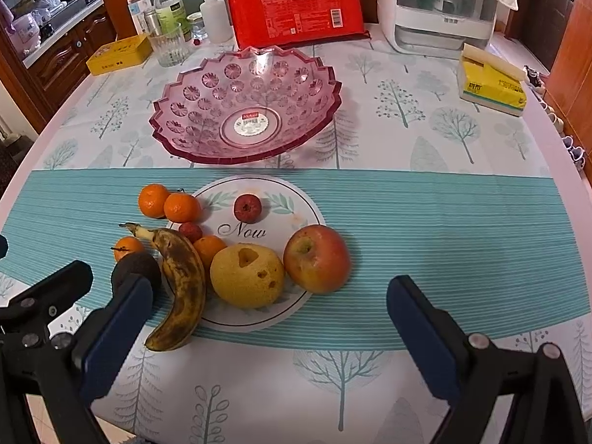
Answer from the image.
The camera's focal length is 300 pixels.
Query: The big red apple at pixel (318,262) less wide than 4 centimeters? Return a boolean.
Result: False
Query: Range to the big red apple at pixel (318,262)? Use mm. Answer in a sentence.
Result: From the lens, the big red apple at pixel (318,262) is about 265 millimeters away.
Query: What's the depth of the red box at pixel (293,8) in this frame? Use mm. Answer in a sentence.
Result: From the viewpoint of this photo, the red box at pixel (293,8) is 536 millimeters away.
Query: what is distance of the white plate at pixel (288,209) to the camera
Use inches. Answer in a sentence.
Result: Looking through the camera, the white plate at pixel (288,209) is about 14.5 inches away.
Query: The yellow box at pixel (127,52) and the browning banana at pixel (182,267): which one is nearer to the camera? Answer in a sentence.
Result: Between the yellow box at pixel (127,52) and the browning banana at pixel (182,267), the one that comes first in depth is the browning banana.
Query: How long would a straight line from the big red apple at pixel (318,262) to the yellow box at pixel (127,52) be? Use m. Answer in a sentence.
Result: From the big red apple at pixel (318,262) to the yellow box at pixel (127,52) it is 0.703 meters.
